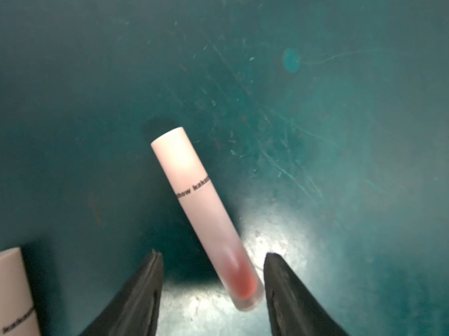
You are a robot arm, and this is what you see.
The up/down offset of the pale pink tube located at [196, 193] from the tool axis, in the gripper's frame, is 2.6 cm up.
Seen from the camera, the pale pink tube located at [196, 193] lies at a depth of 9.9 cm.
